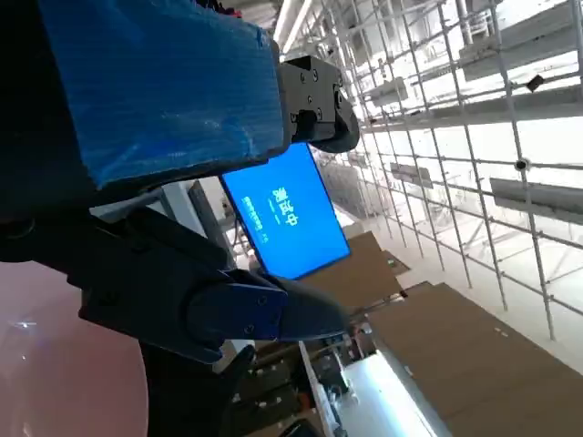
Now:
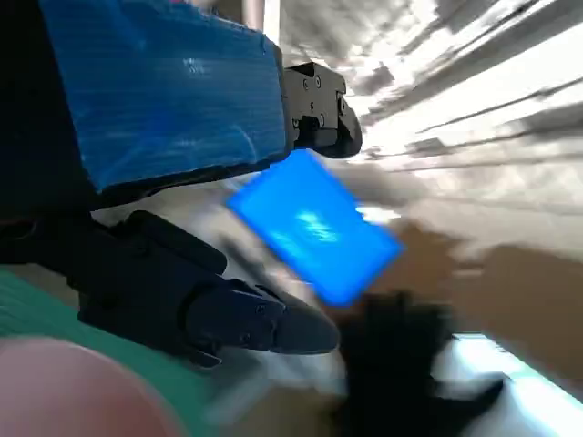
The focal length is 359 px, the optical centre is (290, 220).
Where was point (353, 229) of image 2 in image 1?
[317, 221]
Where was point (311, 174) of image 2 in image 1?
[299, 155]
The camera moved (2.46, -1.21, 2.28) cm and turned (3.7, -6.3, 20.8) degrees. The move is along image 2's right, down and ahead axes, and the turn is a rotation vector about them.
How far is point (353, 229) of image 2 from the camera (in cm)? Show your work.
In image 1: (317, 221)
Lens distortion: small
Corrected for the turn = (317, 221) rotated by (-3.7, 6.3, -20.8) degrees = (359, 227)
Shift in x = 359 - 353 = 6 px, too small to triangulate
Depth by eye ~ 139.5 cm
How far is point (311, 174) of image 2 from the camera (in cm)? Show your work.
In image 1: (299, 155)
Lens distortion: small
Corrected for the turn = (299, 155) rotated by (-3.7, 6.3, -20.8) degrees = (318, 172)
Shift in x = 318 - 311 = 7 px, too small to triangulate
Depth by eye ~ 133.8 cm
